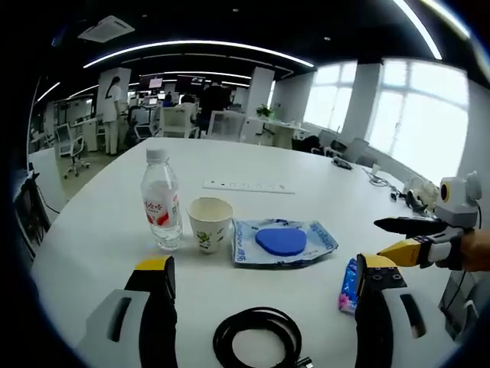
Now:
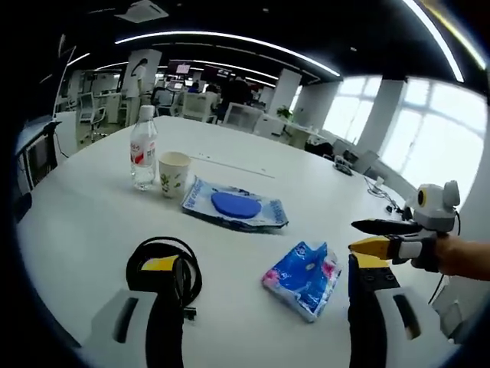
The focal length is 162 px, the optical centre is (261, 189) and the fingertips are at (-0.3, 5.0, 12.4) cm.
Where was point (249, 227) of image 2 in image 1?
[307, 262]
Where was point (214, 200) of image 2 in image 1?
[261, 241]
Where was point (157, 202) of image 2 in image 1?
[197, 262]
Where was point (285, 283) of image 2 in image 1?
[355, 302]
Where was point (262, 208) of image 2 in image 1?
[306, 235]
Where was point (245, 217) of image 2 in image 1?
[298, 252]
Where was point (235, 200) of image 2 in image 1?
[279, 234]
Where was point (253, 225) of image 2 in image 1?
[310, 259]
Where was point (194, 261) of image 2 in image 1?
[290, 324]
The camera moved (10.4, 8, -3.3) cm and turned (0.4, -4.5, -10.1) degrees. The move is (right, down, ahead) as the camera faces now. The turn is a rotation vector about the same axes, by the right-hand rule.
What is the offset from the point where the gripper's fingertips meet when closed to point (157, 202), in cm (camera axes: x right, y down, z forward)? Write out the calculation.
Same point in image 1: (197, 262)
Lens distortion: too large to triangulate
Depth by eye ≈ 27.8 cm
Right of the camera ≈ -21.0 cm
Down from the camera ≈ 2.6 cm
Offset = (right, down, depth) - fingertips = (-21.0, 2.6, 27.8) - (-0.3, 5.0, 12.4) = (-20.7, -2.4, 15.4) cm
Would the fingertips close on that exact spot? no
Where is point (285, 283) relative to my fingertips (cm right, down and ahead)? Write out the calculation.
Same point in image 1: (355, 302)
Lens distortion: too large to triangulate
Depth by eye ≈ 21.5 cm
Right of the camera ≈ 3.6 cm
Down from the camera ≈ 14.2 cm
Offset = (right, down, depth) - fingertips = (3.6, 14.2, 21.5) - (-0.3, 5.0, 12.4) = (3.9, 9.2, 9.1) cm
Would the fingertips close on that exact spot? no
